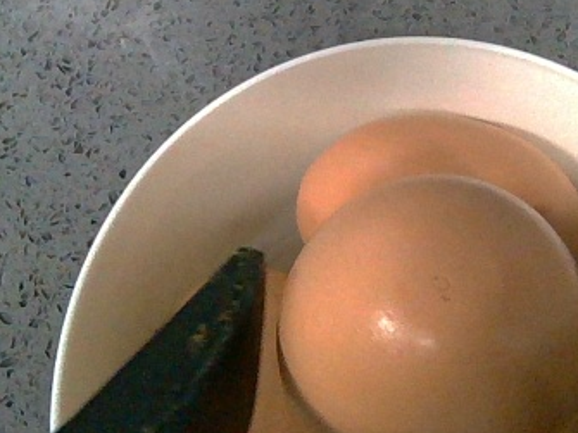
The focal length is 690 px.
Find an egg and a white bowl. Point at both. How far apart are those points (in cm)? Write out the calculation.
Egg: pixel (435, 326), depth ≈ 7.7 cm
White bowl: pixel (216, 185), depth ≈ 12.6 cm
Difference in the image plane ≈ 3.6 cm
Depth difference = 12.6 - 7.7 = 4.9 cm
Total distance = √(difference in the image plane² + depth difference²) = √(3.6² + 4.9²) = 6.1 cm
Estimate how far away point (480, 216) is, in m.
0.086
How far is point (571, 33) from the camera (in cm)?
18.7
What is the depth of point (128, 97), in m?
0.181
